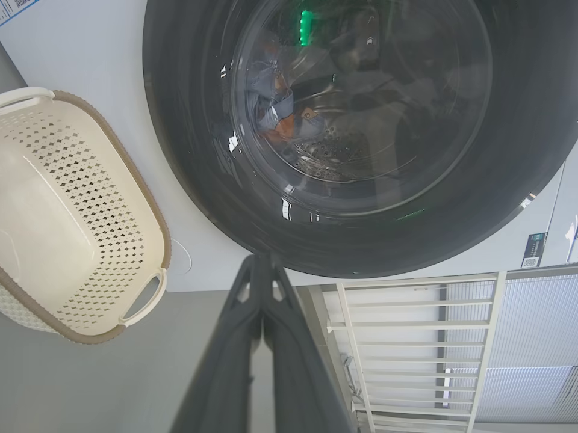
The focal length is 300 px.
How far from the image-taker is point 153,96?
340 mm

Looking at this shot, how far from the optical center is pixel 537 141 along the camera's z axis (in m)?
0.304

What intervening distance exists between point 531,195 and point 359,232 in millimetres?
196

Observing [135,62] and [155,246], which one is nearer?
[135,62]

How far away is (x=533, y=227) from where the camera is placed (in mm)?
419

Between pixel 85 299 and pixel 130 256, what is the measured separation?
9.0 centimetres

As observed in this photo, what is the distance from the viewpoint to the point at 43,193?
16.36 inches

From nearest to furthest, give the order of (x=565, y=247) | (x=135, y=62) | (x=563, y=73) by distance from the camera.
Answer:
(x=563, y=73) → (x=135, y=62) → (x=565, y=247)

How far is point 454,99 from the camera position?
0.329 metres

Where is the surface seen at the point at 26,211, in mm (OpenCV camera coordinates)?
(-372, -6, 390)

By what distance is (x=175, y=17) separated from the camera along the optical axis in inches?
11.42

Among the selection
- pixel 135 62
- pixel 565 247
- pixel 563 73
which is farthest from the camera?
pixel 565 247

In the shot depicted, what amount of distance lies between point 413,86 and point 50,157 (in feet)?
1.641

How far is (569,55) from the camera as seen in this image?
253mm

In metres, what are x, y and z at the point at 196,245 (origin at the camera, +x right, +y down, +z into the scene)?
(-0.164, 0.052, 0.520)

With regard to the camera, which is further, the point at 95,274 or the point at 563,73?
the point at 95,274

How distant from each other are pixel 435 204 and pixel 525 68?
171 mm

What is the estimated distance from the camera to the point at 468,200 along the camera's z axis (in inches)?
14.76

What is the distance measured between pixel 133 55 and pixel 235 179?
0.646 feet

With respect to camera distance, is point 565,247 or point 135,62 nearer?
point 135,62

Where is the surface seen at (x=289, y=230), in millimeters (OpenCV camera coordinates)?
(1, 20, 435)

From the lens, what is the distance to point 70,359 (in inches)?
16.40

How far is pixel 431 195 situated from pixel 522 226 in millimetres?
143
